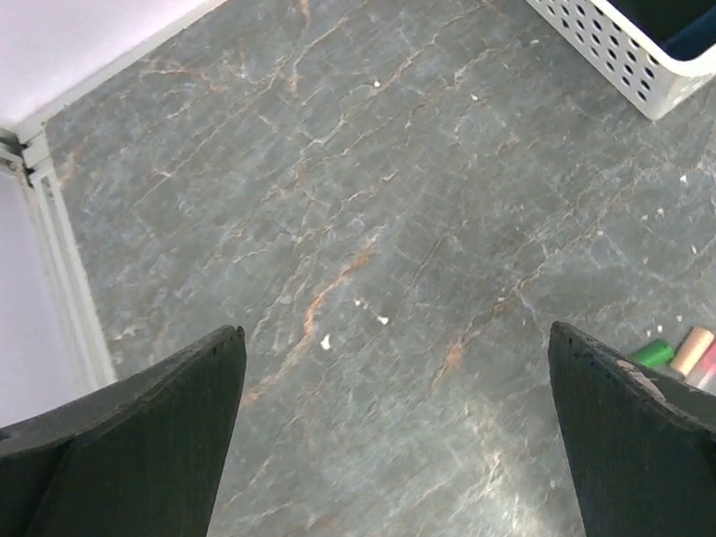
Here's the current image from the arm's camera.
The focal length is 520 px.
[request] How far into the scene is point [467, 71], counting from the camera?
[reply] 386 mm.
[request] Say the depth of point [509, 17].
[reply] 381 mm.
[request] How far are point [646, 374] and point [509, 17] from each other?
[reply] 356 mm.
